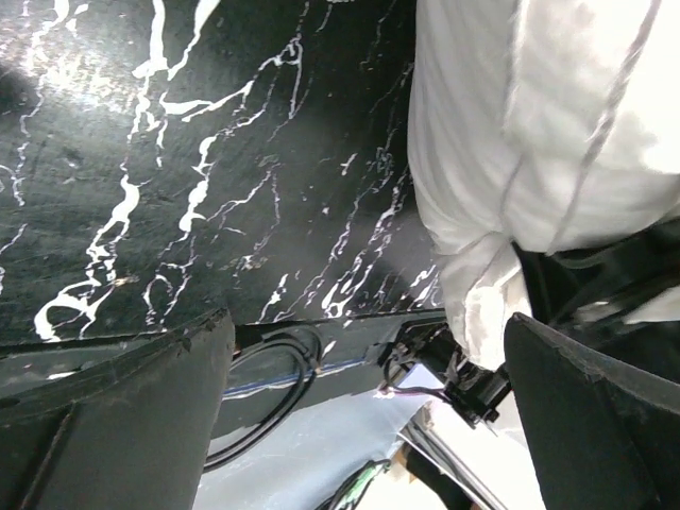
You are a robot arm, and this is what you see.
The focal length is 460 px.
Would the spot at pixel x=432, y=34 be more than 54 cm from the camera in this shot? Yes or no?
No.
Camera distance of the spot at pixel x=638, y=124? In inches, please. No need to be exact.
The distance from the camera to the spot at pixel x=638, y=124 is 7 in.
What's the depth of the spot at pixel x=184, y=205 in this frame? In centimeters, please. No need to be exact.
The z-distance from the camera to the spot at pixel x=184, y=205 is 23 cm.
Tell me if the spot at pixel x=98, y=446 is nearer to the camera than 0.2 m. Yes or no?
Yes.
